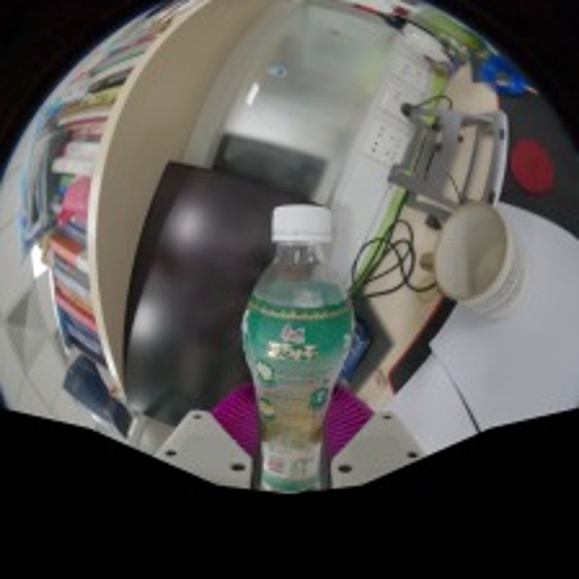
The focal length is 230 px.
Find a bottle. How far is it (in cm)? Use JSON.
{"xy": [298, 321], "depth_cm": 9.3}
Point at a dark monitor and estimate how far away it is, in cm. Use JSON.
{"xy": [205, 239], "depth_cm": 35.5}
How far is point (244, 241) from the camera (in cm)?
36.7
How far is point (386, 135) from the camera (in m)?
0.34
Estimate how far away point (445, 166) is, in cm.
23.2
